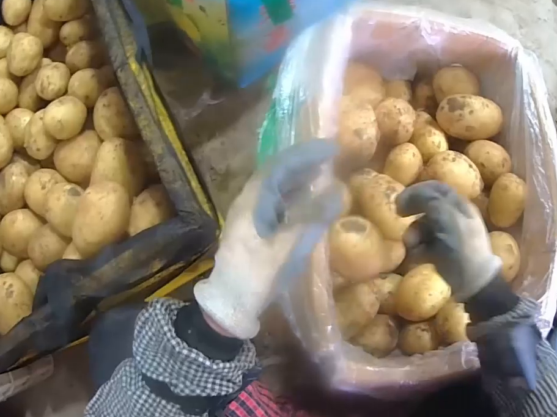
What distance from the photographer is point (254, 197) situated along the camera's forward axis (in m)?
0.26

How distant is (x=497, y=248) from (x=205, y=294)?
0.44m

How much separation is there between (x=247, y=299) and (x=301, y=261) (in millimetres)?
44

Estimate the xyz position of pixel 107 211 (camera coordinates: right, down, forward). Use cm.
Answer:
(-18.4, 0.0, 37.5)

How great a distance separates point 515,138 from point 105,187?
0.57 m

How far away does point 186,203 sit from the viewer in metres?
0.35

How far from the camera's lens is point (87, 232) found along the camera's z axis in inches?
14.51

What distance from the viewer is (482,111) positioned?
53.3cm

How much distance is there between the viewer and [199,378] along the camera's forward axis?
0.826ft

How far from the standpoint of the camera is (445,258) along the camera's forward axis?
34.2 cm

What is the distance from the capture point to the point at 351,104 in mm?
490

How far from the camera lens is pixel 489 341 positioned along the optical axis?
11.66 inches

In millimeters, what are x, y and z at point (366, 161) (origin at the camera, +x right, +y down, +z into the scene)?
(127, -69, 535)

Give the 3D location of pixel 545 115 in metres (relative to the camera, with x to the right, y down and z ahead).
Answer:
(0.395, -0.151, 0.452)

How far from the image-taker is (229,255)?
0.823 ft
